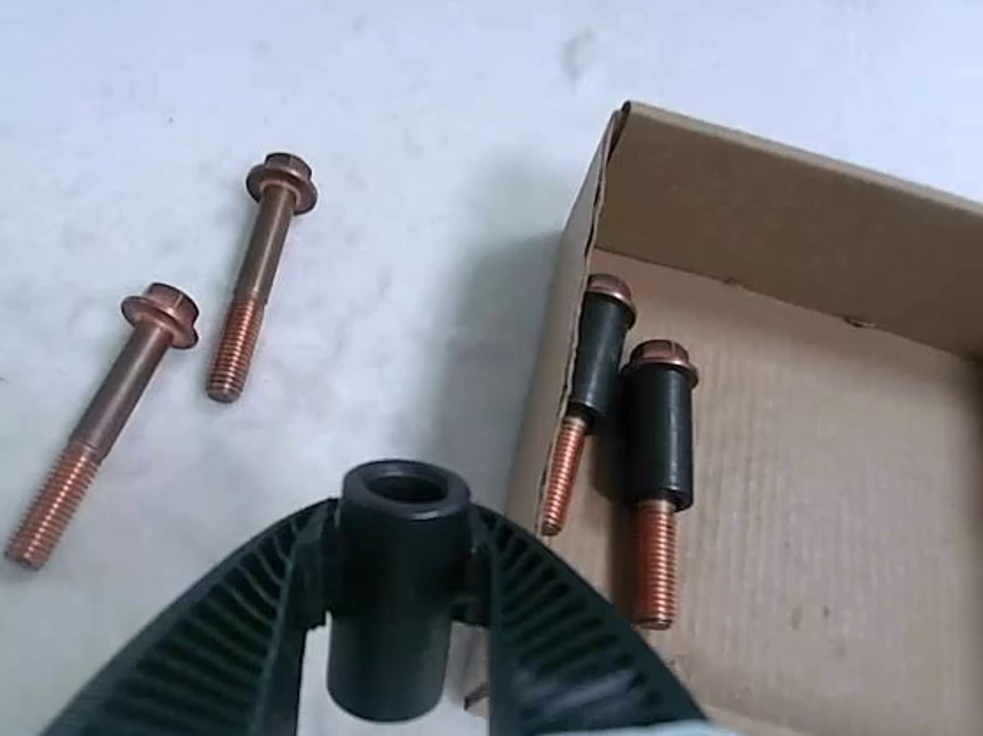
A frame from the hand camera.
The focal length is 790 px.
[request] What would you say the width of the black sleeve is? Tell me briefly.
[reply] The width of the black sleeve is 2.1 cm.
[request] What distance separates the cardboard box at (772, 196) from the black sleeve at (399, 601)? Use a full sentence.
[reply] The straight-line distance between the cardboard box and the black sleeve is 16.3 cm.
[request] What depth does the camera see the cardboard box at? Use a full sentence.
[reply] In this image, the depth of the cardboard box is roughly 21.7 cm.
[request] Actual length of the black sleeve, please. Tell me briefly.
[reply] The length of the black sleeve is about 4.2 cm.
